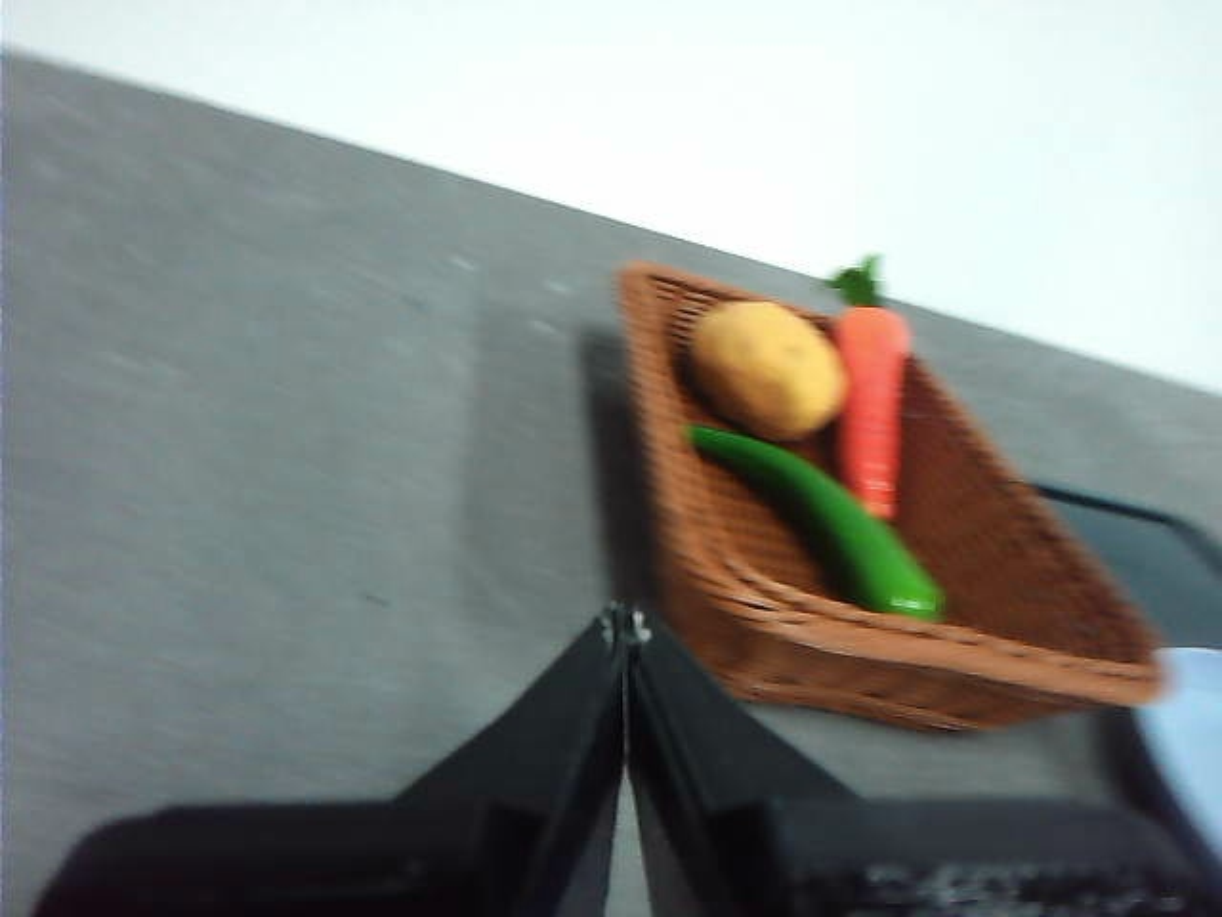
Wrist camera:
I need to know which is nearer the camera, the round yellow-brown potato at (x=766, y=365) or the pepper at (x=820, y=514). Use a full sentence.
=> Of the round yellow-brown potato at (x=766, y=365) and the pepper at (x=820, y=514), the shallower in depth is the pepper.
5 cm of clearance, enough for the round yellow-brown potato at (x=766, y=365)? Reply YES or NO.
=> NO.
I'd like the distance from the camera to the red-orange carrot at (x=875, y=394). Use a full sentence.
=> Seen from the camera, the red-orange carrot at (x=875, y=394) lies at a depth of 45.3 cm.
